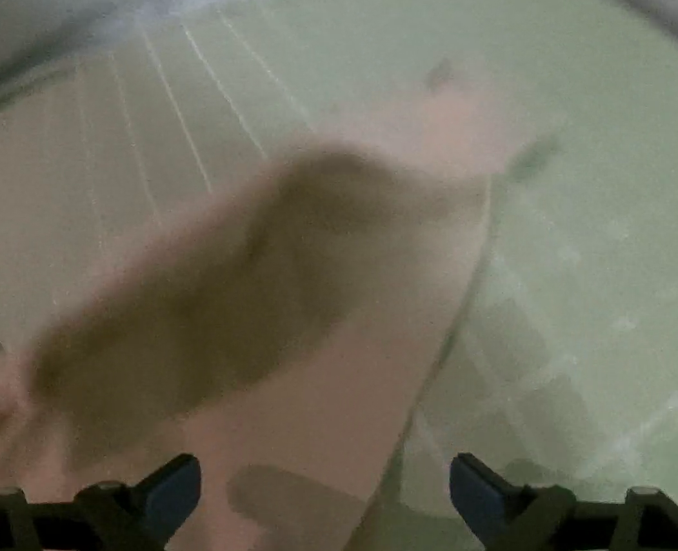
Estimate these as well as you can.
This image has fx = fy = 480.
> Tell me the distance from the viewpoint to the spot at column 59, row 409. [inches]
8 inches.
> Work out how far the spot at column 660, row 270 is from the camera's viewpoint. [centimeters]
22 centimeters.
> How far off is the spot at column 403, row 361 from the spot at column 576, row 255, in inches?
4 inches.
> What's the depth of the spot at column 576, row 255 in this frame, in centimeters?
23 centimeters.
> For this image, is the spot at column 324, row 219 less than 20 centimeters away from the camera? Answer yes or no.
No.
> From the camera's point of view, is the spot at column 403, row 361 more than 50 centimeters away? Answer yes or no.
No.
